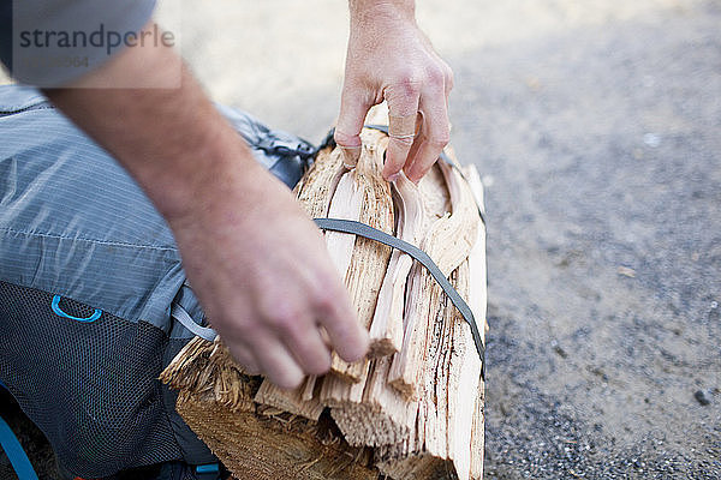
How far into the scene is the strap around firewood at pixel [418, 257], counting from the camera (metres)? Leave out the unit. 0.668
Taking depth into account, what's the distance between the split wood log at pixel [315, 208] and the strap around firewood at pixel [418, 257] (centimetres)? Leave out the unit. 12.5
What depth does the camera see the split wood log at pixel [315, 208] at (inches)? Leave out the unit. 29.3
